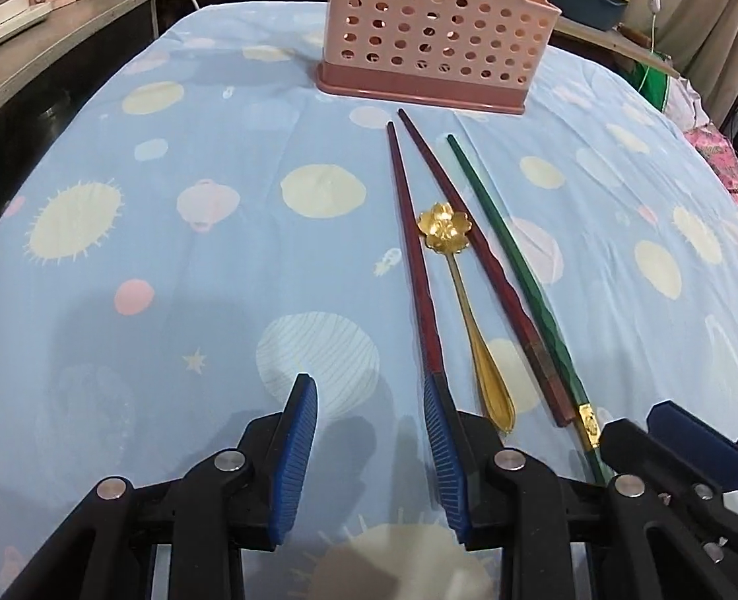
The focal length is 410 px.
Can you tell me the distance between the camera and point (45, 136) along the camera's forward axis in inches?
16.20

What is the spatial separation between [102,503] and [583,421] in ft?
0.553

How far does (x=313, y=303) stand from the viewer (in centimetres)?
17.2

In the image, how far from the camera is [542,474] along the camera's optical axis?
0.237ft

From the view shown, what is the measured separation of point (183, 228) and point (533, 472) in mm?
184

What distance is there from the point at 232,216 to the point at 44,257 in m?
0.109

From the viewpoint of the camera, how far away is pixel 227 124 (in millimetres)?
244

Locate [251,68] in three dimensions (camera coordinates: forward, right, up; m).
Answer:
(0.295, -0.100, 0.195)

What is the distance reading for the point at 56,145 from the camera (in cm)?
22.1

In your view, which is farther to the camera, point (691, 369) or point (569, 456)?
point (691, 369)

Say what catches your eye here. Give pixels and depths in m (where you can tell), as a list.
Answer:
- counter (58, 26)
- small gold spoon (461, 290): 0.188 m
- pink basket (437, 36): 0.251 m
- table (210, 125): 0.241 m

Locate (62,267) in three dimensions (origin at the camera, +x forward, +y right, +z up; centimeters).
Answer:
(16.3, -15.5, 1.4)

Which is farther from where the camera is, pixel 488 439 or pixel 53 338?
pixel 53 338

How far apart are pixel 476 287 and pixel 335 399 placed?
0.087 metres

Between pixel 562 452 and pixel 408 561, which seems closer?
pixel 408 561

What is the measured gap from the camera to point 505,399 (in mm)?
155

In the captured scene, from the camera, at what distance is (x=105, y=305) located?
0.155 meters

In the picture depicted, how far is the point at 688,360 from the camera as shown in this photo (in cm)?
17.9
